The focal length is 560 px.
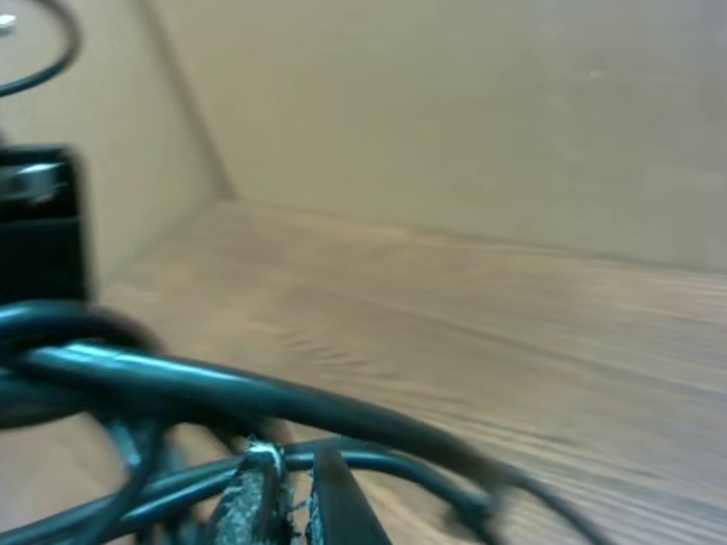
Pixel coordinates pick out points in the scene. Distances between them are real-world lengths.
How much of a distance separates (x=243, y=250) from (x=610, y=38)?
63.3 centimetres

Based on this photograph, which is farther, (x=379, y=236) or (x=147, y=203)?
(x=147, y=203)

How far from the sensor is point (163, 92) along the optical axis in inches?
40.61

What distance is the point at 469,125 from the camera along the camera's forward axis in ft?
2.254

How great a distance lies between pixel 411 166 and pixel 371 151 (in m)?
0.069

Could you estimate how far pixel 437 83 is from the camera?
680mm

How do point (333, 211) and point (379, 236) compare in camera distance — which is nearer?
point (379, 236)

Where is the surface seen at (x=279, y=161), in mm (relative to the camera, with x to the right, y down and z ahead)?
(-148, -194, 971)

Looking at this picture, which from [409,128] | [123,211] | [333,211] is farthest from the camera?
[123,211]

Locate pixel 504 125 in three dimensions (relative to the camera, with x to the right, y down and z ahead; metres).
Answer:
(0.160, -0.169, 0.659)

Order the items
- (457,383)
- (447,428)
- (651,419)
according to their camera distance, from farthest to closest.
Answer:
(457,383) > (447,428) > (651,419)

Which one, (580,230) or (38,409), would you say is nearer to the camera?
(38,409)

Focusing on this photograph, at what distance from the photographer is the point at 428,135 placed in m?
0.735

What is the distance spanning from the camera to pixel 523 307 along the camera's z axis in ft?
2.123

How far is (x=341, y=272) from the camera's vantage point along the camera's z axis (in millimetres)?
812

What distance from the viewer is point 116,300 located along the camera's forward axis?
3.134 feet

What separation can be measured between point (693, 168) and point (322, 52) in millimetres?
468

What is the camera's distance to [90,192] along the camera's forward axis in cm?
97.7

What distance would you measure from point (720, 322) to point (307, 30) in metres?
0.593

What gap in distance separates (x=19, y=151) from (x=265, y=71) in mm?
748

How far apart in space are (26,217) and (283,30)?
69.9 cm

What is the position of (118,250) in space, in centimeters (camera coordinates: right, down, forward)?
(-47.0, -4.3, 103.5)

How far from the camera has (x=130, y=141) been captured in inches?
39.73
